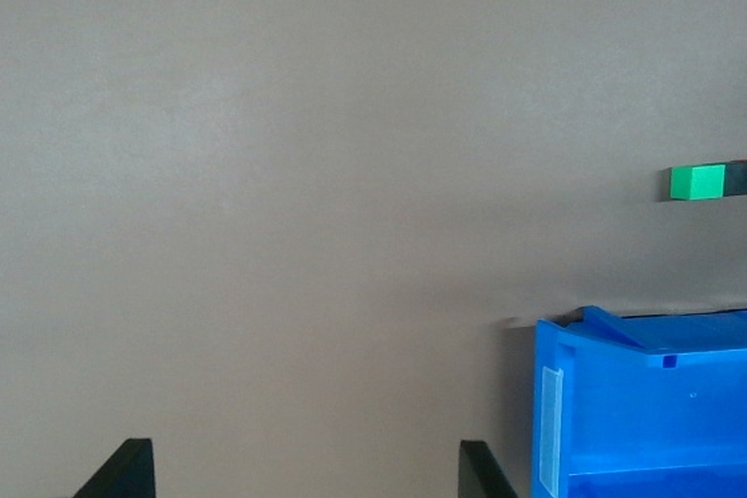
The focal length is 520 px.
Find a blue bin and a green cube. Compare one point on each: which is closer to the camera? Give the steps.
Blue bin: pixel (649, 431), depth: about 64.0 cm
Green cube: pixel (698, 181), depth: about 55.0 cm
Comparison: 55.0 < 64.0
Closer: green cube
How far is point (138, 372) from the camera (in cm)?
61.8
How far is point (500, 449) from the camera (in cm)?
64.2
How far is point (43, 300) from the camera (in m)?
0.60
